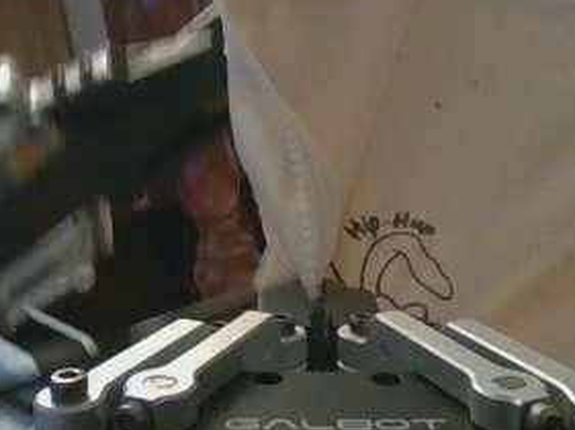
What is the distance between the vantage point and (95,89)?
10.15 inches

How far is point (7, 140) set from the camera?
9.89 inches

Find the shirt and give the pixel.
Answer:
(524, 177)

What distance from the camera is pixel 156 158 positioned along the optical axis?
26.8 centimetres

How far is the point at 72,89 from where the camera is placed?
0.259 m

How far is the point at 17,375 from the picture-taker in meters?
2.471
